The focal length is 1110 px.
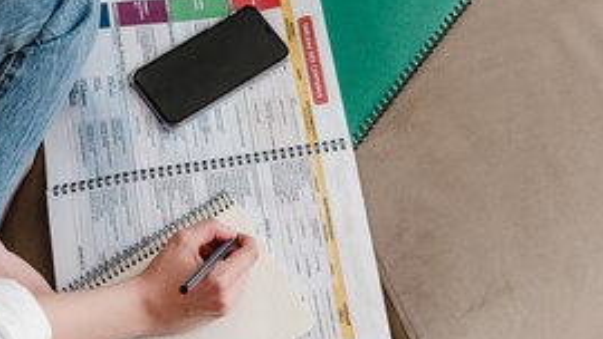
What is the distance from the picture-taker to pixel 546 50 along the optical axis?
108 centimetres

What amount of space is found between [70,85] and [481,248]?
401 millimetres

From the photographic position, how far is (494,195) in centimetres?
101

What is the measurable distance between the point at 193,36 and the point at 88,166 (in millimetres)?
163

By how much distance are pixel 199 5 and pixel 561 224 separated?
0.41 meters

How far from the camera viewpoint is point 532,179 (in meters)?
1.02

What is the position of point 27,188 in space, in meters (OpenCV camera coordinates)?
(-0.25, 0.02, 1.02)

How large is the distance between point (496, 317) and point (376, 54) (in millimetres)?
279

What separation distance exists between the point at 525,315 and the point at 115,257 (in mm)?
368

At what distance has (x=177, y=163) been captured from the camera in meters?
1.02

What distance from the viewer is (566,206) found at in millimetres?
1012

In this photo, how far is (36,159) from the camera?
103cm

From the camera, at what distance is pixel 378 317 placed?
97cm

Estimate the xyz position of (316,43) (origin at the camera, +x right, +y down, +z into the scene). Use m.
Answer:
(0.01, -0.12, 1.08)

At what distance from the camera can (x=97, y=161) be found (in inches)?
40.0

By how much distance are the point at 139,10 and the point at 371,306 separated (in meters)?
0.38

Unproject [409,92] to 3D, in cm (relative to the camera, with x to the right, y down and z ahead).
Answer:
(10, -7, 106)

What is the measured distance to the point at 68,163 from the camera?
1015 mm
